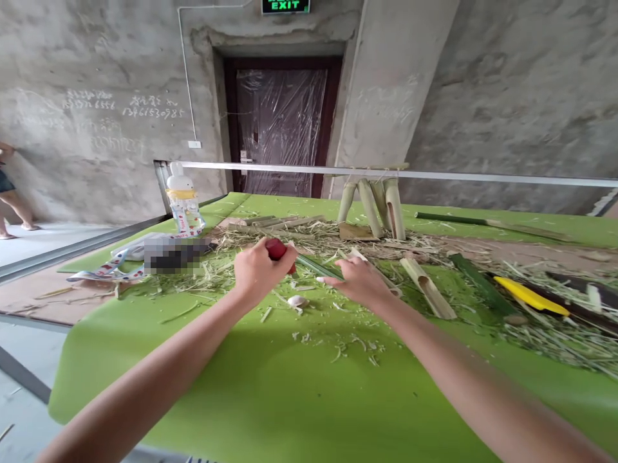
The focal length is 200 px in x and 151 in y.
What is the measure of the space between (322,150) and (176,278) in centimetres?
193.5

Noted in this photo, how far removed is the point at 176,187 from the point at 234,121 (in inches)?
70.52

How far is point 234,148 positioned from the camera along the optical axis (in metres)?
1.960

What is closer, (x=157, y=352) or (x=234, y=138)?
(x=157, y=352)

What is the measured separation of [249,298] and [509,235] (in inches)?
41.59

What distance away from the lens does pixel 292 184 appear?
7.022 feet

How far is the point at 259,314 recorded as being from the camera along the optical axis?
0.309 metres

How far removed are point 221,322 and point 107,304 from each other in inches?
8.87

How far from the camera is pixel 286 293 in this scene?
0.369 meters

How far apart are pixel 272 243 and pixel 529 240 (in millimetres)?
1027

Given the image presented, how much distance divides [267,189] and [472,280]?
2061 millimetres

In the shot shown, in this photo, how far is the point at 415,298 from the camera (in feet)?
1.311

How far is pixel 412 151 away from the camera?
223.6cm

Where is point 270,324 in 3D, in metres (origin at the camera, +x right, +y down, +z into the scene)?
(-0.057, 0.177, 0.291)

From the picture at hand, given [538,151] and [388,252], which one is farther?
[538,151]

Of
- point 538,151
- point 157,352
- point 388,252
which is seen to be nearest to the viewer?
point 157,352

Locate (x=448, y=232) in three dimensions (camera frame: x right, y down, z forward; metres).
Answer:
(0.526, 0.004, 0.848)

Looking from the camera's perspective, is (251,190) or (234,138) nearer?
(234,138)

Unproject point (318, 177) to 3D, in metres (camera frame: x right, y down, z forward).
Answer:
(0.083, -0.697, 2.003)

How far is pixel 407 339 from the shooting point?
259 millimetres

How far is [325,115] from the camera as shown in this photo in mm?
1777

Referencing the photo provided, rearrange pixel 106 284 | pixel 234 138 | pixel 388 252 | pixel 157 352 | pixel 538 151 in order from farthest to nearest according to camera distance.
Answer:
1. pixel 538 151
2. pixel 234 138
3. pixel 388 252
4. pixel 106 284
5. pixel 157 352

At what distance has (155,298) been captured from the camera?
0.315 m
